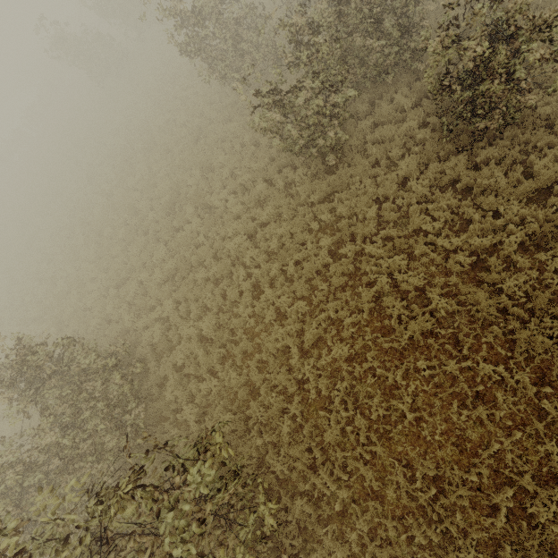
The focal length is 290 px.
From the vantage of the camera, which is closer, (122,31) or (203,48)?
(203,48)

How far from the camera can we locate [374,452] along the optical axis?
6790 mm

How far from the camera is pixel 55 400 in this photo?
8713 mm

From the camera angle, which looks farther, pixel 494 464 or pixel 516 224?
pixel 516 224

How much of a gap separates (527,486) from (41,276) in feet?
72.4

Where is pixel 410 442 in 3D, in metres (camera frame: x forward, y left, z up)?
(6.54, -3.02, -3.74)

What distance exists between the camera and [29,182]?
2446cm

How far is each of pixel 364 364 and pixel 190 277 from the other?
738 centimetres

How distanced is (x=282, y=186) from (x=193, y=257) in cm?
465

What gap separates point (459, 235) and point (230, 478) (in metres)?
8.27

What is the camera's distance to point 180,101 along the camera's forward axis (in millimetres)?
17791

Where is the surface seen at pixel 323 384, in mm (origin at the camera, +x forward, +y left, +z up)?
(7575, -1176, -2806)

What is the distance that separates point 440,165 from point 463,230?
221cm

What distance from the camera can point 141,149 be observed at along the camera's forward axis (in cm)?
1780

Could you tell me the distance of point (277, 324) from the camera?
30.0 ft

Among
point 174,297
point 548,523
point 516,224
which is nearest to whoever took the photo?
point 548,523

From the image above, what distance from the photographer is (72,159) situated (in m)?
22.4

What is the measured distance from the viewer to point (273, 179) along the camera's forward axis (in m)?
11.9

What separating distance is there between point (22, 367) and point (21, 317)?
484 inches

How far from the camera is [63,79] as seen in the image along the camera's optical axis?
1312 inches

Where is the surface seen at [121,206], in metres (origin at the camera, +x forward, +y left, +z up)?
(16.33, 8.97, 4.14)

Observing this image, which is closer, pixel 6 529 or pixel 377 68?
pixel 6 529

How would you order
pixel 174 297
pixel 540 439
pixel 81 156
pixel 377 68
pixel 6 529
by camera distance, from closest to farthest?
pixel 6 529
pixel 540 439
pixel 377 68
pixel 174 297
pixel 81 156
